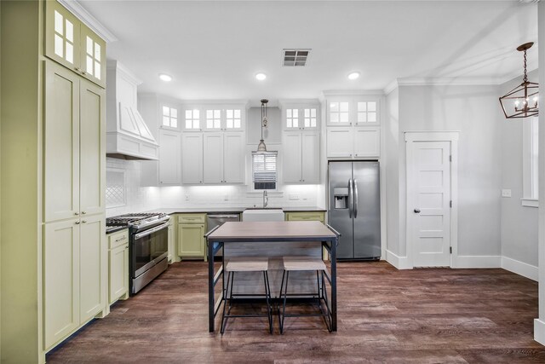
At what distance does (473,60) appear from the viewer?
340cm

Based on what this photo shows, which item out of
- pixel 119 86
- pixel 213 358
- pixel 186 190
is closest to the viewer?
pixel 213 358

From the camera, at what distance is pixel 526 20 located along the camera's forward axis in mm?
2531

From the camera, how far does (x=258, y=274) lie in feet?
9.36

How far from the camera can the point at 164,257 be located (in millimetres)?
3947

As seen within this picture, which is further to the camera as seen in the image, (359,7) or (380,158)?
(380,158)

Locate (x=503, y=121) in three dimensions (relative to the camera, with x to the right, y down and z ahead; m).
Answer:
(3.59, -0.94, 3.96)

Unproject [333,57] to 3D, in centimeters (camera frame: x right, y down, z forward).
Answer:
(78, -159, 325)

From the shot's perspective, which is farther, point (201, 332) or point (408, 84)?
point (408, 84)

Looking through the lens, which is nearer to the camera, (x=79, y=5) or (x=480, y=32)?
(x=79, y=5)

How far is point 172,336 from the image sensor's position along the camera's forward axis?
2328 mm

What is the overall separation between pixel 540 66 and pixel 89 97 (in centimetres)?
401

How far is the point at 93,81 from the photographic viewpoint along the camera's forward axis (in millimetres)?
2447

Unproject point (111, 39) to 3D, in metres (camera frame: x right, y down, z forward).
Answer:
(-1.74, -1.54, 2.76)

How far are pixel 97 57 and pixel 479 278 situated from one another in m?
5.47

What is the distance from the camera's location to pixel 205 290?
330cm

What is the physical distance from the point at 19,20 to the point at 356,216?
4521 mm

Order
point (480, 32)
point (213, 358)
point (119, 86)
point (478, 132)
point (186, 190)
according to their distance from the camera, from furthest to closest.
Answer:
point (186, 190) > point (478, 132) > point (119, 86) > point (480, 32) > point (213, 358)

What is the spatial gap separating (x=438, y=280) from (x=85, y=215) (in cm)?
433

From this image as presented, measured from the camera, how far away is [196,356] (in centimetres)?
204

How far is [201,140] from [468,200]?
15.3ft

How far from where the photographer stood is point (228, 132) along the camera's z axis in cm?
489

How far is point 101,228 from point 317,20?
117 inches
